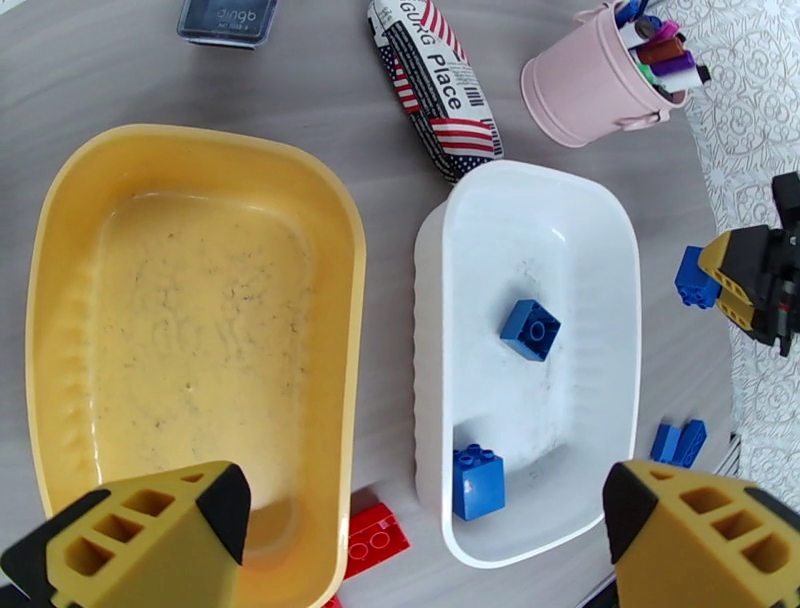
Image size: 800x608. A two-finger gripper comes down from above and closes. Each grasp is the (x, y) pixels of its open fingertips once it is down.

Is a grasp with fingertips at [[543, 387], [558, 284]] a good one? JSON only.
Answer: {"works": false, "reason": "slips"}

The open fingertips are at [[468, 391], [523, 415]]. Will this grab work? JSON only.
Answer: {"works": false, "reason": "misses"}

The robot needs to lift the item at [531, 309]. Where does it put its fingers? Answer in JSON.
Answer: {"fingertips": [[517, 387], [528, 276]]}

